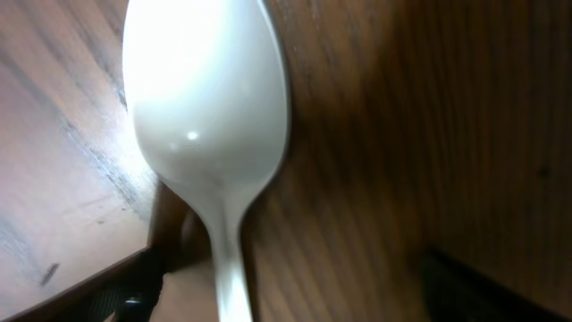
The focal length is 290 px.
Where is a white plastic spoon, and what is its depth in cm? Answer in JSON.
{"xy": [206, 75], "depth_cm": 6.9}
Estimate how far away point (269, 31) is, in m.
0.07
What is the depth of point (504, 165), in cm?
8.0
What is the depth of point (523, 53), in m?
0.07
